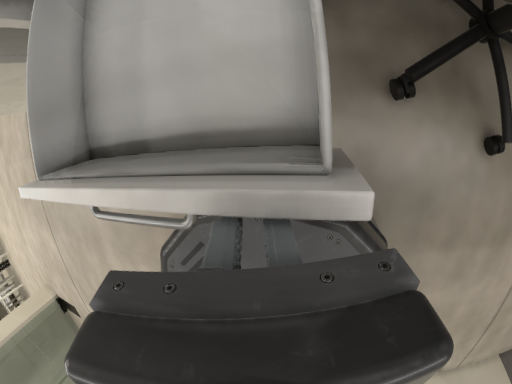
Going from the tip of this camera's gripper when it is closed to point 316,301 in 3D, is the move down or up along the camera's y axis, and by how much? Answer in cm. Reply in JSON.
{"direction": "down", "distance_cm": 1.9}

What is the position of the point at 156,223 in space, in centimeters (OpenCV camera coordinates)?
(-9.0, 2.9, 19.7)

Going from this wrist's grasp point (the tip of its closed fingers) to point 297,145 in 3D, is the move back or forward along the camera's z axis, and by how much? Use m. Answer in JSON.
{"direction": "forward", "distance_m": 0.071}

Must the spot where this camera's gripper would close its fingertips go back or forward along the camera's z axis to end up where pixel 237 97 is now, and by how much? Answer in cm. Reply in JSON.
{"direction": "forward", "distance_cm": 7.1}

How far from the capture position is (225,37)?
0.215m

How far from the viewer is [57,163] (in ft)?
0.822

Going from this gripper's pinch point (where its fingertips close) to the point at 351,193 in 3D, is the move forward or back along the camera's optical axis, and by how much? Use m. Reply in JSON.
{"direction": "back", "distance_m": 0.058}

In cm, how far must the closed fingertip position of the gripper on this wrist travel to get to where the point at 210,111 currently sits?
13.9

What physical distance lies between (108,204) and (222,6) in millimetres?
235

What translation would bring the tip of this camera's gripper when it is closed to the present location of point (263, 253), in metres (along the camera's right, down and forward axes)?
(0.015, 0.089, 0.211)

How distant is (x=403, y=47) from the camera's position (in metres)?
0.412

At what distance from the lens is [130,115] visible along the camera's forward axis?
27.3cm

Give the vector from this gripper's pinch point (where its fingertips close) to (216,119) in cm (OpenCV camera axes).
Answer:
(-4.1, -9.2, 8.5)

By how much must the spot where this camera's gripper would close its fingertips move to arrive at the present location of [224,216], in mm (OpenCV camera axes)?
(-16, 3, -27)

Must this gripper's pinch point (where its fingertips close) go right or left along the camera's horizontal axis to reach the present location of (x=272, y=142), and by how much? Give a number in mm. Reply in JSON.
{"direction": "right", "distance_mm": 20}

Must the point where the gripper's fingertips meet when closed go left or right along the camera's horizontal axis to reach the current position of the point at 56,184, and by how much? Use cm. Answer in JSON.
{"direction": "left", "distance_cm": 20.3}

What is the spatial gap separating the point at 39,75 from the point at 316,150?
1.227ft

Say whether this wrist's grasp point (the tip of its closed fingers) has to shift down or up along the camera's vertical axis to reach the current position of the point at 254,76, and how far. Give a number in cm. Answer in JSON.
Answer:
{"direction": "up", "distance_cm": 13.2}

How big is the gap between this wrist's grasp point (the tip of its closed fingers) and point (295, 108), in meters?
0.122

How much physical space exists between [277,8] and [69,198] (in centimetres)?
27.6
